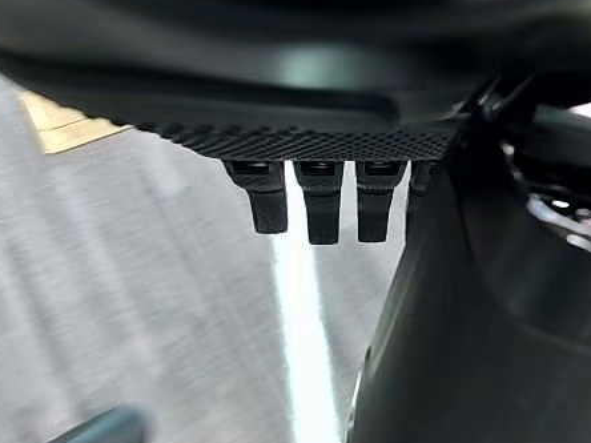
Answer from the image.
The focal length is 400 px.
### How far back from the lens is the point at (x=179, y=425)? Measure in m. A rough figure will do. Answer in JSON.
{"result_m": 0.57}

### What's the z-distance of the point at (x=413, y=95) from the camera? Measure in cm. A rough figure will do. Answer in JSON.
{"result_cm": 6}

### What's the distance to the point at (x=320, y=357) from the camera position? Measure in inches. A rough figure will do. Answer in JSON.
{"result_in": 24}

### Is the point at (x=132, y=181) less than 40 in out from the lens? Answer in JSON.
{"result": true}

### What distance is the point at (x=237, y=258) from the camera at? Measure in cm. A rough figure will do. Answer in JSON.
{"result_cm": 63}

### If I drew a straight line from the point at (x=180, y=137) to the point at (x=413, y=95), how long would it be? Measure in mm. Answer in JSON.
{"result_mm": 52}

